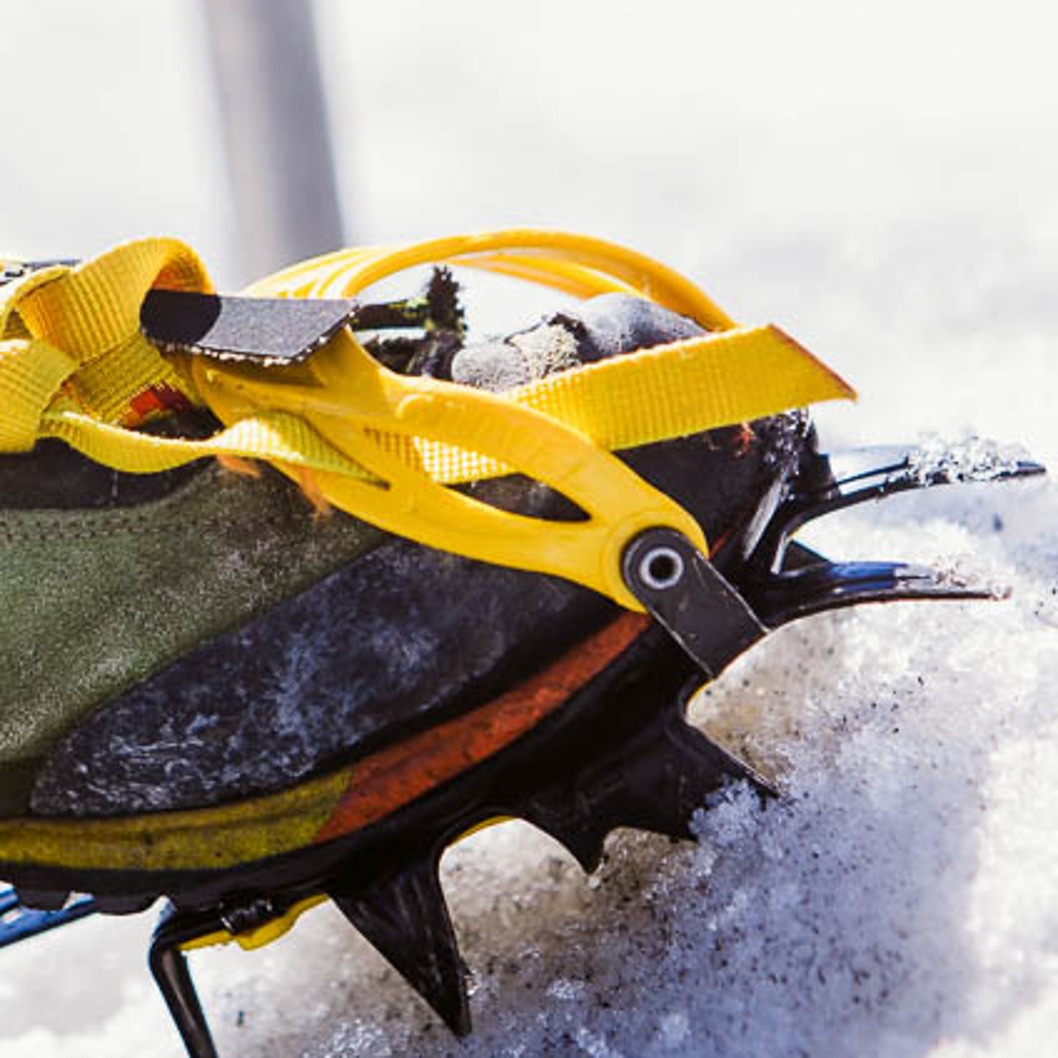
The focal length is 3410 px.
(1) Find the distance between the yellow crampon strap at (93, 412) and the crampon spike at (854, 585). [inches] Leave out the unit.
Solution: 5.1
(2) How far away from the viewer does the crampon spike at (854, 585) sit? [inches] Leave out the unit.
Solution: 22.4
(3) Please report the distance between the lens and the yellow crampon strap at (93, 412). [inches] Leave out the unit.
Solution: 21.8
